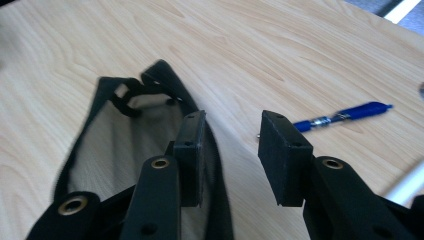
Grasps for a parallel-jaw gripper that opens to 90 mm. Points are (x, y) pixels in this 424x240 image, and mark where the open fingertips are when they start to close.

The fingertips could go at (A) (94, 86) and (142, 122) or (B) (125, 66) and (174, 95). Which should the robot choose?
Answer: A

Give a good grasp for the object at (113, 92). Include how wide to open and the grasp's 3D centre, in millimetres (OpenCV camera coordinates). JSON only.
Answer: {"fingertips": [[95, 81], [146, 126]], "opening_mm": 80, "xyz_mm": [-86, -16, 202]}

